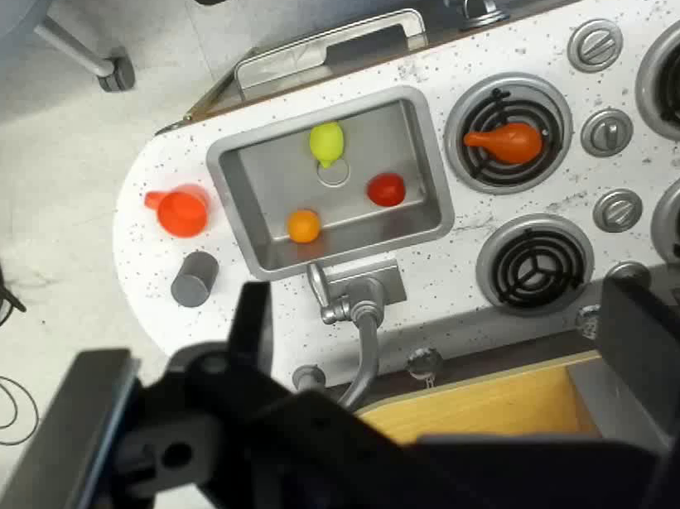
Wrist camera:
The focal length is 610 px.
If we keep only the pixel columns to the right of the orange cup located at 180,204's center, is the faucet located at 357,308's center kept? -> yes
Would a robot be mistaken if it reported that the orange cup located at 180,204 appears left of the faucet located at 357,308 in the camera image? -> no
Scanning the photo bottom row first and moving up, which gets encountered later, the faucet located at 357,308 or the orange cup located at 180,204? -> the orange cup
